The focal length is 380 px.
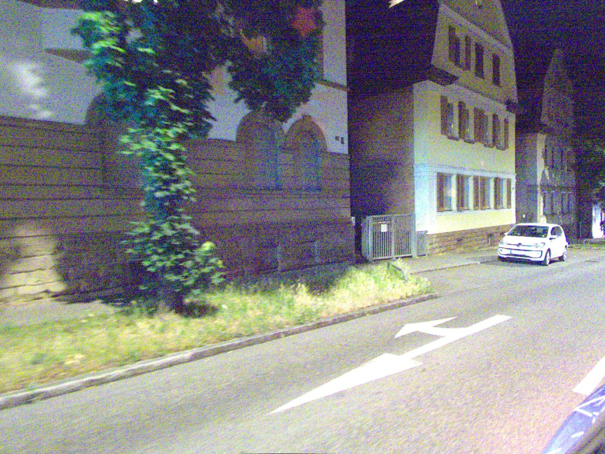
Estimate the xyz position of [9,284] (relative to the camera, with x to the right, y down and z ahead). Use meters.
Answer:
(-4.76, 0.90, 5.90)

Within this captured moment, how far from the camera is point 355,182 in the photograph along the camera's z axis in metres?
17.7

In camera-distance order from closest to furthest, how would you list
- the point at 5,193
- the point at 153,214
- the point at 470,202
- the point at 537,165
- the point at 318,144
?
the point at 153,214
the point at 5,193
the point at 318,144
the point at 470,202
the point at 537,165

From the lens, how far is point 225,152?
867cm

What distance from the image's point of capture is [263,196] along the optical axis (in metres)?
9.46

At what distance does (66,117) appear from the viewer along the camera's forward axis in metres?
6.50

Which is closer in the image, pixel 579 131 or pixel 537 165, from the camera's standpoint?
pixel 537 165

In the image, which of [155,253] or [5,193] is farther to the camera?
[5,193]

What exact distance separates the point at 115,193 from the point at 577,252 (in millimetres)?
20436

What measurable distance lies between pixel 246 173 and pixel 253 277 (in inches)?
97.8

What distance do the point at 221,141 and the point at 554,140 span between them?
25557 mm

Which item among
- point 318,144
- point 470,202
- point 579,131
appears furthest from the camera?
point 579,131

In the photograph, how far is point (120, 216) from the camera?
7.10 m

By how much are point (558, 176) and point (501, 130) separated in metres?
9.47

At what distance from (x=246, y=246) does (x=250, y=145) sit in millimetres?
2448

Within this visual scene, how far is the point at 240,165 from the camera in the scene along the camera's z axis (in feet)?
29.4

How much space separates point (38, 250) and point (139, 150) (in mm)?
3084

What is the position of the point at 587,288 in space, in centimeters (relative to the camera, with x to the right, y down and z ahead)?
(635, 133, 869)

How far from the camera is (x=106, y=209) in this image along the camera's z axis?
274 inches

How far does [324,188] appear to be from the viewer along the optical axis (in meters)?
10.9

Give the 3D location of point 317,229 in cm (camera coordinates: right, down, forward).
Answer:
(42, 5, 1074)

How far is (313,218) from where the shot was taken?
35.0 ft

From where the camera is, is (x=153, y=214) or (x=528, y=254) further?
(x=528, y=254)
